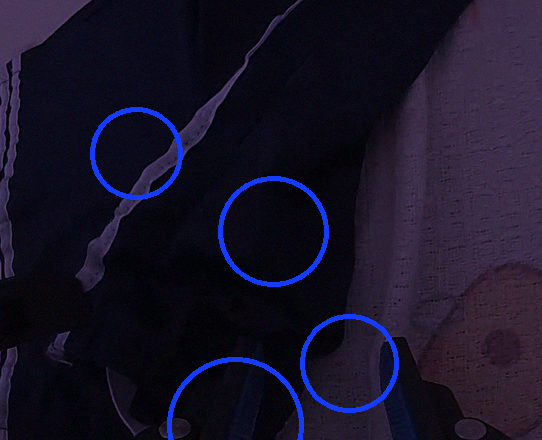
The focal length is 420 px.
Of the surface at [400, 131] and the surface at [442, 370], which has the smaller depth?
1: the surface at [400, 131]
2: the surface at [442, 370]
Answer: 2
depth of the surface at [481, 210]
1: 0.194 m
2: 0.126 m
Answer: 2
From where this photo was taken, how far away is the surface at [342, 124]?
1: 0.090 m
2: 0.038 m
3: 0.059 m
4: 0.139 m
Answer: 4
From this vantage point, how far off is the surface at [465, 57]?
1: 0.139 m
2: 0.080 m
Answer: 1
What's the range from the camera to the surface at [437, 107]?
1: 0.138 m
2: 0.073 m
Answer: 1
